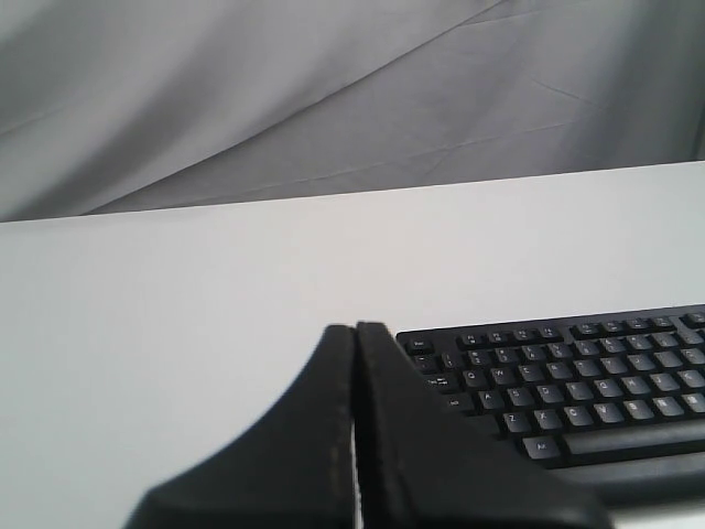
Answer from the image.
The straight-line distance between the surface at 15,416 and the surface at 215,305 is 16.2 centimeters.
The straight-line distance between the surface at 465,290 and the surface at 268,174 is 59.9 centimeters.
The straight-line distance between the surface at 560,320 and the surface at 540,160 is 74.0 centimeters.
